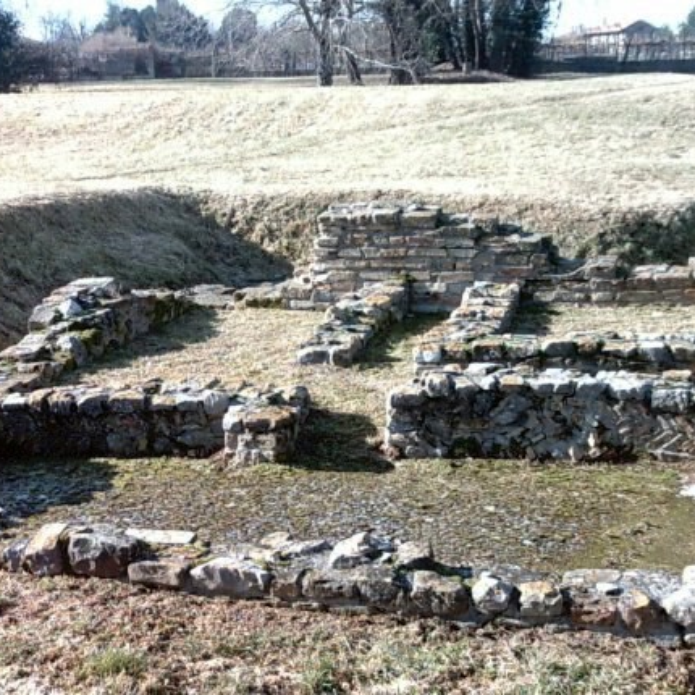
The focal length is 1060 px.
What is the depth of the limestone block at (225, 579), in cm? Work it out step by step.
Opposite edges: (189, 573), (271, 581)
Physical size ≈ 32.5 cm
Size in the image = √((271 - 189)² + (581 - 573)²) = 82 px
Depth = focal length · physical size / size in the image = 1060 · 32.5 / 82 = 420.1 cm
